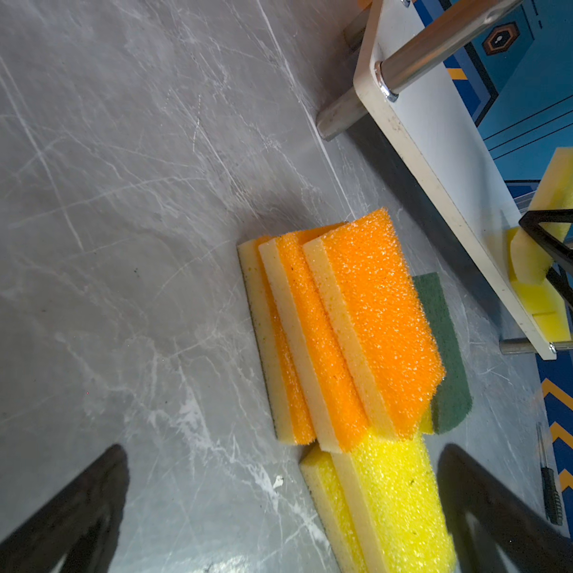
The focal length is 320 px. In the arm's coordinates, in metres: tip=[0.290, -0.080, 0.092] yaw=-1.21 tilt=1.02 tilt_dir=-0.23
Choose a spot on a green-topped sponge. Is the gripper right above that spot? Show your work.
Green-topped sponge: pixel (450, 407)
Spot straight below the gripper: (164, 441)
Offset right in the image ≈ 0.199 m
Offset up in the image ≈ 0.010 m
Image right, in the arm's axes = (cos(yaw), sin(yaw)) = (cos(-1.21), sin(-1.21)) = (0.353, -0.936)
Image up, in the arm's axes = (-sin(yaw), cos(yaw)) = (0.936, 0.353)
Move = offset right × image right + offset up × image up = 0.199 × (0.353, -0.936) + 0.010 × (0.936, 0.353) = (0.080, -0.183) m
Goal = tip + move = (0.290, -0.080) + (0.080, -0.183) = (0.370, -0.263) m
Distance to move = √(0.080² + (-0.183)²) = 0.200 m
Lined up (within 0.02 m)? 0.200 ≥ 0.02, so no
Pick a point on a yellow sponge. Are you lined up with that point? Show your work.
Yellow sponge: pixel (316, 466)
Spot straight below the gripper: (164, 441)
Offset right in the image ≈ 0.089 m
Offset up in the image ≈ -0.020 m
Image right, in the arm's axes = (cos(yaw), sin(yaw)) = (cos(-1.21), sin(-1.21)) = (0.353, -0.936)
Image up, in the arm's axes = (-sin(yaw), cos(yaw)) = (0.936, 0.353)
Move = offset right × image right + offset up × image up = 0.089 × (0.353, -0.936) + (-0.020) × (0.936, 0.353) = (0.013, -0.090) m
Goal = tip + move = (0.290, -0.080) + (0.013, -0.090) = (0.303, -0.170) m
Distance to move = √(0.013² + (-0.090)²) = 0.091 m
Lined up (within 0.02 m)? 0.091 ≥ 0.02, so no
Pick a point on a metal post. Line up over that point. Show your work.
Metal post: pixel (469, 22)
Spot straight below the gripper: (164, 441)
Offset right in the image ≈ 0.115 m
Offset up in the image ≈ 0.228 m
Image right, in the arm's axes = (cos(yaw), sin(yaw)) = (cos(-1.21), sin(-1.21)) = (0.353, -0.936)
Image up, in the arm's axes = (-sin(yaw), cos(yaw)) = (0.936, 0.353)
Move = offset right × image right + offset up × image up = 0.115 × (0.353, -0.936) + 0.228 × (0.936, 0.353) = (0.254, -0.027) m
Goal = tip + move = (0.290, -0.080) + (0.254, -0.027) = (0.544, -0.107) m
Distance to move = √(0.254² + (-0.027)²) = 0.255 m
Lined up already (within 0.02 m)? 0.255 ≥ 0.02, so no
